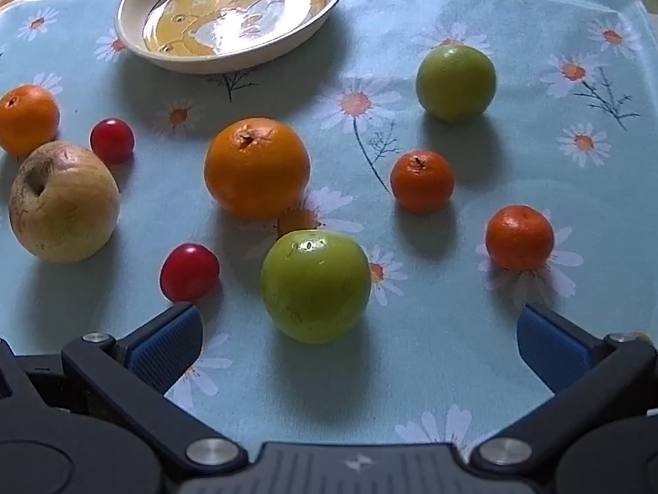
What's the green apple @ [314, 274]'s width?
~5 cm
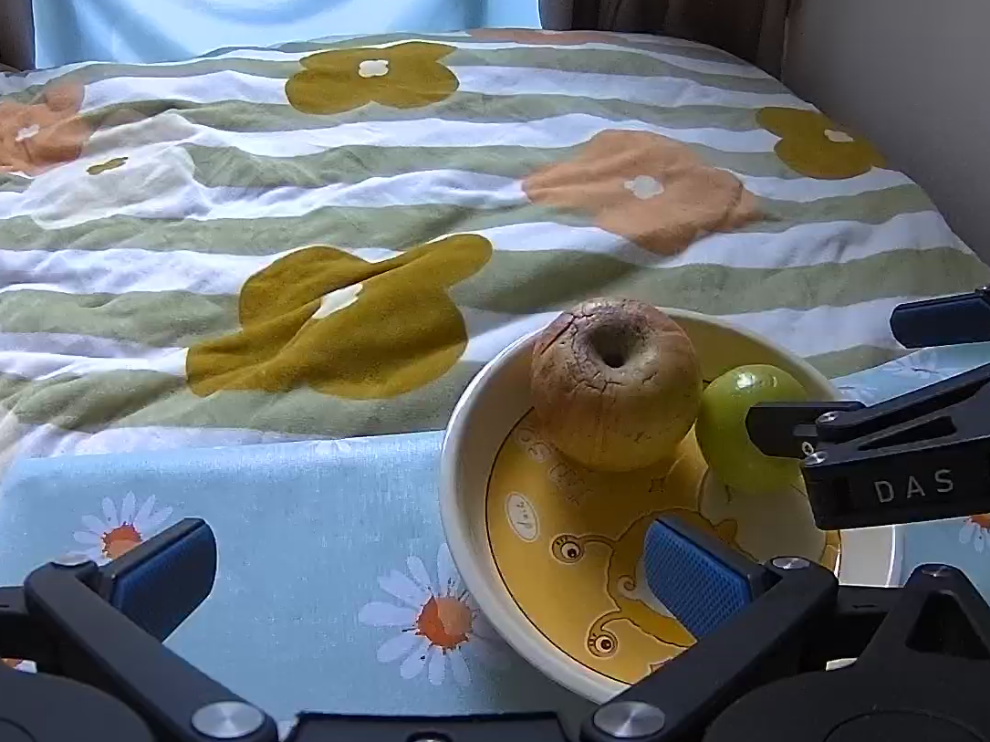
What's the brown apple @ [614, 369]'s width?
~7 cm
